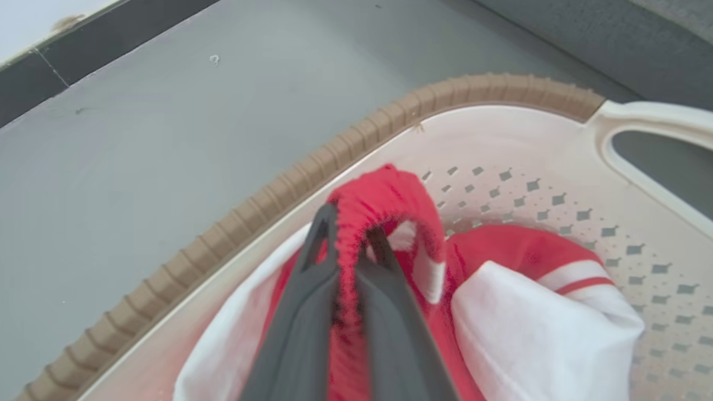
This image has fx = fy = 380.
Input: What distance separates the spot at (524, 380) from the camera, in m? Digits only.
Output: 0.167
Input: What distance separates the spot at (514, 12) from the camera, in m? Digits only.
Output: 0.292
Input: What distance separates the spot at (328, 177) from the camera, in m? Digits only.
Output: 0.134
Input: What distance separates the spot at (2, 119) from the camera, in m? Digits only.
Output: 0.302
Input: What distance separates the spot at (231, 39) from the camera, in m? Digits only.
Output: 0.358
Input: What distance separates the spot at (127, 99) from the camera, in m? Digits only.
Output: 0.322
